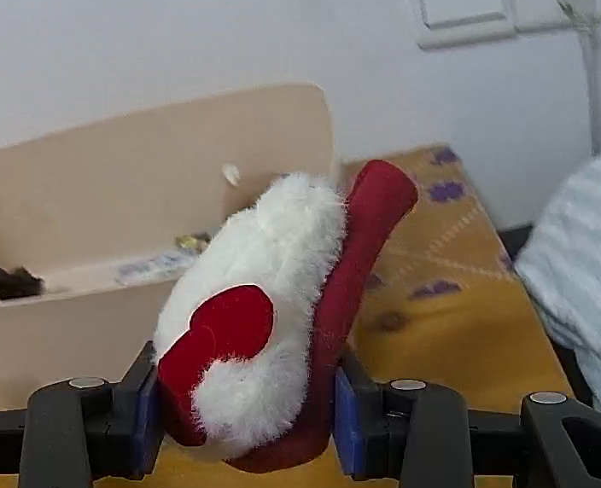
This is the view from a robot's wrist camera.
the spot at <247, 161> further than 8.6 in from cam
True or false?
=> True.
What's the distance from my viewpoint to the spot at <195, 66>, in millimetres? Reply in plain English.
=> The spot at <195, 66> is at a depth of 506 mm.
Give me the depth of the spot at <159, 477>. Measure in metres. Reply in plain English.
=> The z-distance from the camera to the spot at <159, 477> is 0.311 m.
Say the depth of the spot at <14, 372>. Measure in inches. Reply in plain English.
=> Looking through the camera, the spot at <14, 372> is about 11.1 in away.
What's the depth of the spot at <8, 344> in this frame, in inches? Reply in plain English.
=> Measured from the camera, the spot at <8, 344> is 10.5 in away.
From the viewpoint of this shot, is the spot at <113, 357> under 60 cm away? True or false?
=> True.
